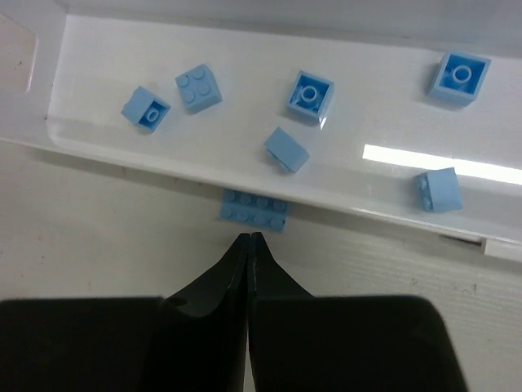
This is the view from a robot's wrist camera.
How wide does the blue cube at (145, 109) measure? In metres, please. Roughly 0.017 metres.
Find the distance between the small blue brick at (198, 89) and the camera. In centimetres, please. It's roughly 14.3 centimetres from the lens.
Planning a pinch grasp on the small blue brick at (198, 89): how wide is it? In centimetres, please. That'd be about 1.7 centimetres.
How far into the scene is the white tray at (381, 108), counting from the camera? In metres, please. It's 0.138 metres away.
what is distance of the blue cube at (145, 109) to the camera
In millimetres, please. Roughly 145 millimetres.
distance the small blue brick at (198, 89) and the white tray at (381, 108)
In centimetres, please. That's roughly 8.0 centimetres.
